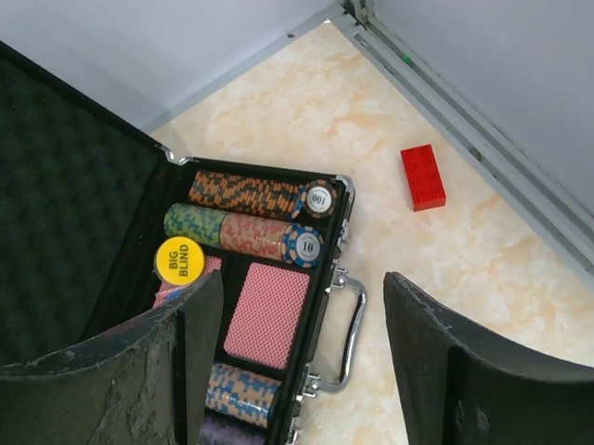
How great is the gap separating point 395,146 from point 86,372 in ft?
1.375

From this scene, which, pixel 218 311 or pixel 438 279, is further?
pixel 438 279

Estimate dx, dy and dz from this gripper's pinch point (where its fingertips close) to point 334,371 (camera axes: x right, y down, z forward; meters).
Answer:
(0.033, 0.116, 0.218)

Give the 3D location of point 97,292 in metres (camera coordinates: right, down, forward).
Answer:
(-0.203, 0.072, 0.415)

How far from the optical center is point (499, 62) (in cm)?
37.3

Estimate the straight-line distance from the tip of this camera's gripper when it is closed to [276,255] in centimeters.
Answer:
24.2

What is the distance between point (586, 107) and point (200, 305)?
340mm

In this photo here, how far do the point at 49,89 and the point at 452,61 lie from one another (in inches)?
16.40

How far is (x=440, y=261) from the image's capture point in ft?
1.250

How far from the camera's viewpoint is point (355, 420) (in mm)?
348

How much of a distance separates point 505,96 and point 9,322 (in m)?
0.510

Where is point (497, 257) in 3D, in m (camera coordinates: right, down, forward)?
(0.188, 0.033, 0.368)

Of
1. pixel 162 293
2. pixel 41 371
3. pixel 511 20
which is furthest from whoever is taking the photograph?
pixel 162 293

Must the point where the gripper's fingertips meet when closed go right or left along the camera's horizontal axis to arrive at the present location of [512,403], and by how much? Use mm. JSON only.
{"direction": "right", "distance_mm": 29}

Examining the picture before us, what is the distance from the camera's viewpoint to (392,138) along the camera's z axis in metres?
0.447

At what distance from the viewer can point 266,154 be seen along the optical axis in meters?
0.484

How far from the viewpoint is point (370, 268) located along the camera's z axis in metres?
0.396

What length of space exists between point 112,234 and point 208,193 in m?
0.109

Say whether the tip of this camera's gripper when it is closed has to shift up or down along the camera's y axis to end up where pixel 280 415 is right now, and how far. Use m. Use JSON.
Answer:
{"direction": "down", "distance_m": 0.137}

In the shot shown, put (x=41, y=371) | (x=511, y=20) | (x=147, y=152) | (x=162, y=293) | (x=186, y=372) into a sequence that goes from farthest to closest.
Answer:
(x=147, y=152)
(x=162, y=293)
(x=511, y=20)
(x=186, y=372)
(x=41, y=371)

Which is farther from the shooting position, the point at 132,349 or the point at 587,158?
the point at 587,158

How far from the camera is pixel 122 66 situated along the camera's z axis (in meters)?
0.501

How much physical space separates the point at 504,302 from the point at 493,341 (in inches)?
12.10

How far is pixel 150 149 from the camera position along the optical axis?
0.457 metres

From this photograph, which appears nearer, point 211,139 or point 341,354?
point 341,354

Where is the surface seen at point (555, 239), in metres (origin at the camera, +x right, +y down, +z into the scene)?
(0.242, 0.016, 0.363)

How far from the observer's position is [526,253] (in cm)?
36.2
